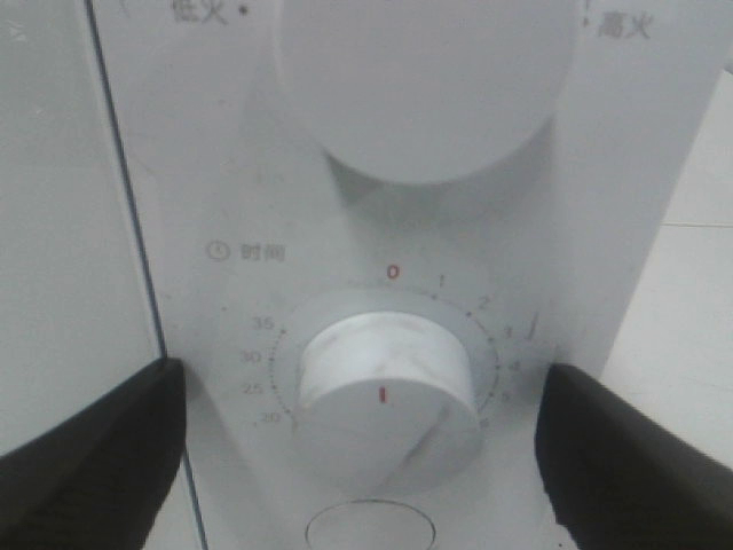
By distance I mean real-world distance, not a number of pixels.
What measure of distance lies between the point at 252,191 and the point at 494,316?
51mm

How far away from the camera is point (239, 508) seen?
142 mm

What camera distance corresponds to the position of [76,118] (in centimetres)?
9.1

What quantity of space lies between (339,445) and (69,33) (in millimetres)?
81

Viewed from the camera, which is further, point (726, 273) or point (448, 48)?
point (726, 273)

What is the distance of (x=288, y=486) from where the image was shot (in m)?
0.138

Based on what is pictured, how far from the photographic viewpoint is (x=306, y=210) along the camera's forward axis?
9.6 cm

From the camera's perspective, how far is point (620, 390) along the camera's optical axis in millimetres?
268

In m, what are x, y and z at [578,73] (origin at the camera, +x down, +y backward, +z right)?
(-0.026, -0.085, 0.031)

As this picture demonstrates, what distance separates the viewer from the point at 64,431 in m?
0.084

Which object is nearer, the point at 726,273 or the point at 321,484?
the point at 321,484

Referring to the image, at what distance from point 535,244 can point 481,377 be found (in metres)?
0.033

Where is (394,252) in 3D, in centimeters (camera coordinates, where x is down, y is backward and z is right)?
(0.0, -10.1, 0.5)

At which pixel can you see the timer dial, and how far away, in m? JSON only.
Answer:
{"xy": [387, 403], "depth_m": 0.102}

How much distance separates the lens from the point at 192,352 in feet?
0.373

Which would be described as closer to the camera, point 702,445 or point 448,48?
point 448,48

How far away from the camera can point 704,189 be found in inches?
16.99

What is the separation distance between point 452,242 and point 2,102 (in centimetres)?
7.5
